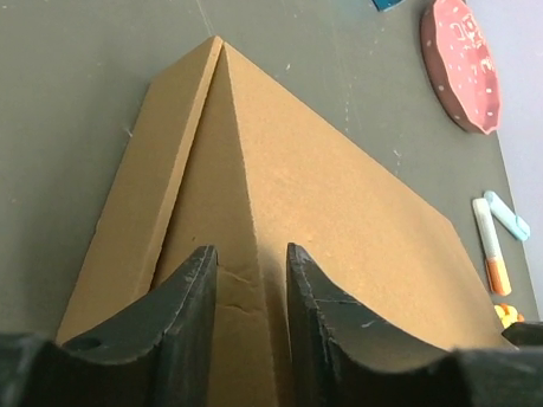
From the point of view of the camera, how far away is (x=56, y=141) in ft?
0.719

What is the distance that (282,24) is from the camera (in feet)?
1.227

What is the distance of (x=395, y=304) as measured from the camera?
216 mm

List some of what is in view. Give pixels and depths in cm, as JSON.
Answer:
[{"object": "paper box", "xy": [336, 198], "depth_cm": 22.3}]

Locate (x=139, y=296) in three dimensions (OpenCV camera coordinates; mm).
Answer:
(-49, 34, 167)

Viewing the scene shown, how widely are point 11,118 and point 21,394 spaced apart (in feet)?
0.684

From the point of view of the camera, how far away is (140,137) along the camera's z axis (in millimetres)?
235

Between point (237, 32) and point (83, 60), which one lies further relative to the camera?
point (237, 32)

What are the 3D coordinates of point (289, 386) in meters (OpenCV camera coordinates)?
(0.005, 0.048, 0.122)

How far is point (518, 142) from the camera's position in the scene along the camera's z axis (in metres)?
0.735

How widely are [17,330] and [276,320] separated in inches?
4.92

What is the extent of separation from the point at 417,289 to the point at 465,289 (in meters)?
0.092

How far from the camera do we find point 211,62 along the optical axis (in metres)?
0.216

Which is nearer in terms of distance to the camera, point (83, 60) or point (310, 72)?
point (83, 60)

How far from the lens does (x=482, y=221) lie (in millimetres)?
576

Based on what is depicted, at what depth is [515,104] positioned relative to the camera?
2.429 ft

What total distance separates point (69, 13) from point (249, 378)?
212 millimetres
